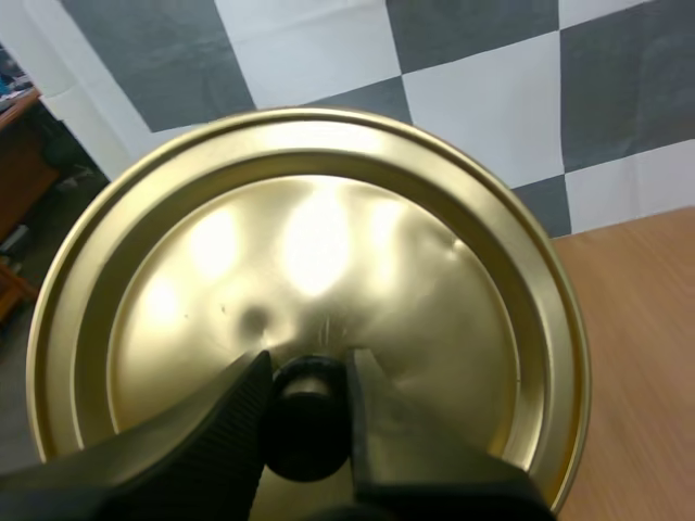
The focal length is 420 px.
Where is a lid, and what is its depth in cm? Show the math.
Location: (290, 232)
Edges: (50, 270), (579, 322)
Apparent size = √((579 − 50)² + (322 − 270)²) = 532 px
Real size ≈ 16.8 cm
Depth = focal length × real size ÷ apparent size = 420 × 16.8 ÷ 532 = 13.3 cm
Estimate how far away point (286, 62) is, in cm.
43.2
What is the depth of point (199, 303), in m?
0.142
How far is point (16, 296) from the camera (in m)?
2.119
